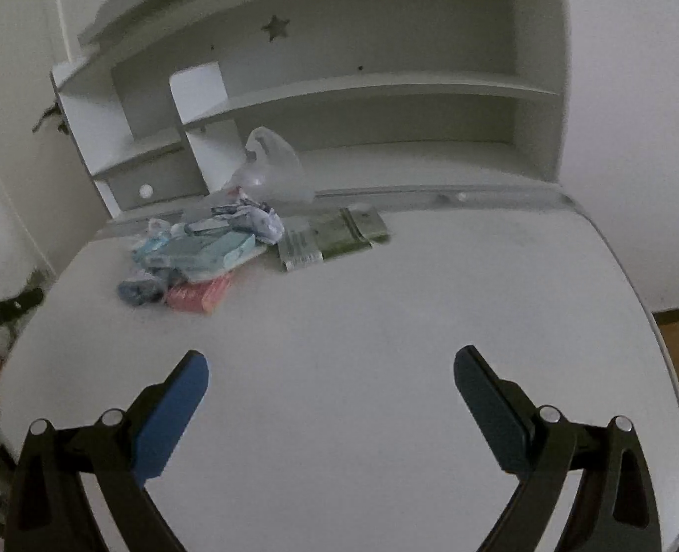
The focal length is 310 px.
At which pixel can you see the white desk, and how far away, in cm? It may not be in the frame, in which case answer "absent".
(380,340), 19.8 centimeters
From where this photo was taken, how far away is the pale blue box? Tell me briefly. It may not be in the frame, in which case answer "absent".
The depth is 24.3 centimeters.
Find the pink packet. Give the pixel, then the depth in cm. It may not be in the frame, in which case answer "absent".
(199,297), 23.1 centimeters
